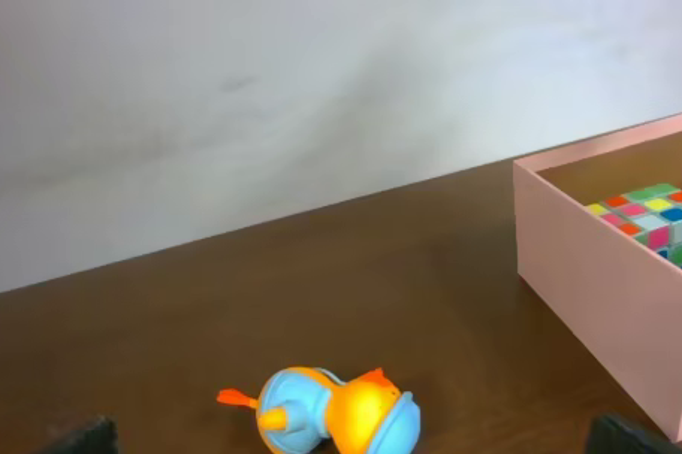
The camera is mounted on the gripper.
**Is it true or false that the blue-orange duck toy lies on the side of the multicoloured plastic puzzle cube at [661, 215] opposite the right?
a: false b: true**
b

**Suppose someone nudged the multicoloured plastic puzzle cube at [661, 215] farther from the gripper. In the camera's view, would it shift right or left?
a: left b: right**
b

